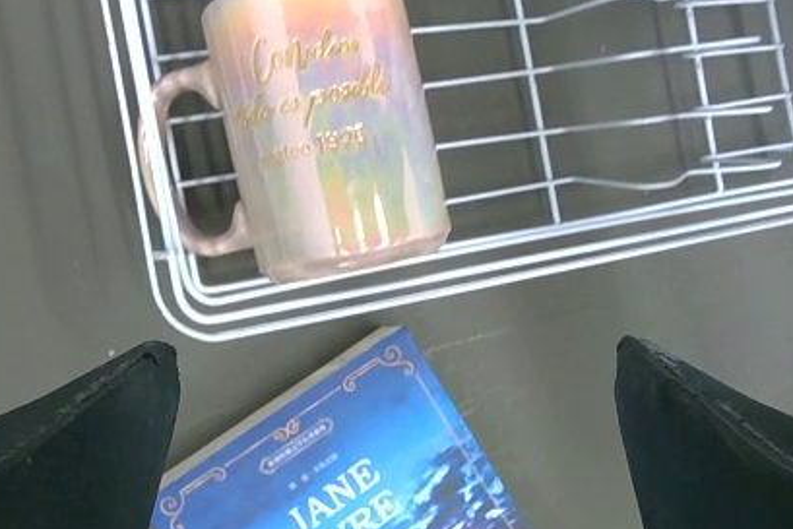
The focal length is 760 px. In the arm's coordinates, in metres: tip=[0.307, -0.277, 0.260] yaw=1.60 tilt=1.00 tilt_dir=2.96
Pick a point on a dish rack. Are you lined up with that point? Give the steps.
Dish rack: pixel (652, 80)
Where the gripper would land if it went straight down: (244, 344)
Offset right in the image: about 0.236 m
Offset up in the image: about 0.156 m
Image right, in the arm's axes = (cos(yaw), sin(yaw)) = (cos(1.60), sin(1.60)) = (-0.029, 1.000)
Image up, in the arm's axes = (-sin(yaw), cos(yaw)) = (-1.000, -0.029)
Move = offset right * image right + offset up * image up = 0.236 * (-0.029, 1.000) + 0.156 * (-1.000, -0.029) = (-0.163, 0.231) m
New position = tip + move = (0.307, -0.277) + (-0.163, 0.231) = (0.144, -0.046) m
Length of the move = sqrt((-0.163)^2 + 0.231^2) = 0.283 m
Lined up (within 0.02 m)? 0.283 >= 0.02, so no
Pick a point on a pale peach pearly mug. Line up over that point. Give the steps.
Pale peach pearly mug: pixel (311, 74)
Where the gripper would land if it went straight down: (244, 344)
Offset right in the image: about 0.010 m
Offset up in the image: about 0.102 m
Image right, in the arm's axes = (cos(yaw), sin(yaw)) = (cos(1.60), sin(1.60)) = (-0.029, 1.000)
Image up, in the arm's axes = (-sin(yaw), cos(yaw)) = (-1.000, -0.029)
Move = offset right * image right + offset up * image up = 0.010 * (-0.029, 1.000) + 0.102 * (-1.000, -0.029) = (-0.102, 0.007) m
New position = tip + move = (0.307, -0.277) + (-0.102, 0.007) = (0.205, -0.270) m
Length of the move = sqrt((-0.102)^2 + 0.007^2) = 0.102 m
Lined up to begin with (within 0.02 m)? 0.102 >= 0.02, so no
